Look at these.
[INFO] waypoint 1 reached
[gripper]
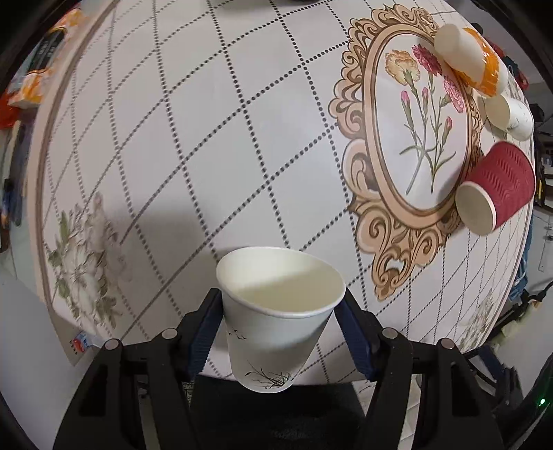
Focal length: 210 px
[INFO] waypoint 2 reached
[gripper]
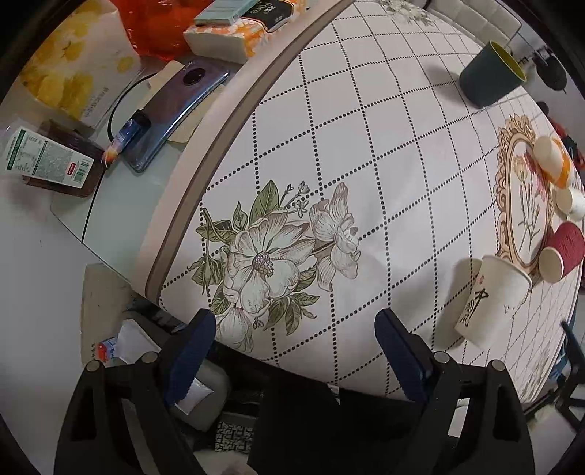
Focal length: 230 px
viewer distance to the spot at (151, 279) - 20.2cm
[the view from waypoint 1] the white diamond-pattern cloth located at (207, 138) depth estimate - 14.4cm
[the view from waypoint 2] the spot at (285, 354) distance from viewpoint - 20.2cm
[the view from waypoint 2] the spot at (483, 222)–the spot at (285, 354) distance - 27.8cm
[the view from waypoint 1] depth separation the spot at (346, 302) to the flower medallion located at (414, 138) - 6.1cm
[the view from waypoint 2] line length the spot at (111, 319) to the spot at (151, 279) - 50.4cm
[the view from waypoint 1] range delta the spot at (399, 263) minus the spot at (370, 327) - 11.0cm
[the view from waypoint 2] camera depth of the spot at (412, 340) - 8.1cm
